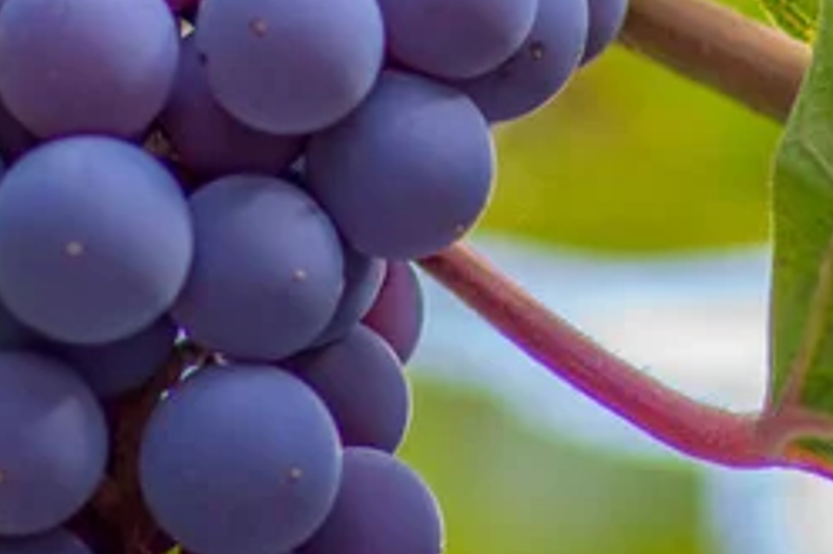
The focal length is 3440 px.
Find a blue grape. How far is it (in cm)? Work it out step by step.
Position in the image: (89, 240)
Endpoints: (25, 156), (149, 324)
Apparent size = sqrt((149 - 25)^2 + (324 - 156)^2) = 209 px
Actual size ≈ 1.6 cm
Depth = focal length * actual size / apparent size = 3440 * 1.6 / 209 = 26.3 cm
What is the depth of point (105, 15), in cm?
26.8
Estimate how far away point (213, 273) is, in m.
0.270
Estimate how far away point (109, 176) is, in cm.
26.5
